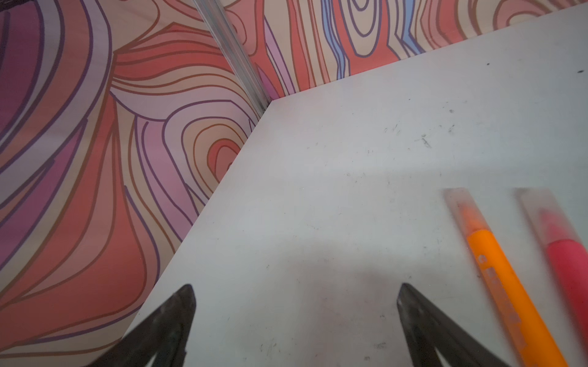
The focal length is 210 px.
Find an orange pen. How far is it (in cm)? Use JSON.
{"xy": [536, 346], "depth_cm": 10.0}
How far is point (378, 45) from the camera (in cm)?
38.6
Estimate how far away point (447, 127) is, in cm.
22.2
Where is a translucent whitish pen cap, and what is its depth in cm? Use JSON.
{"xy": [462, 205], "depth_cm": 15.5}
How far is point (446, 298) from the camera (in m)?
0.133
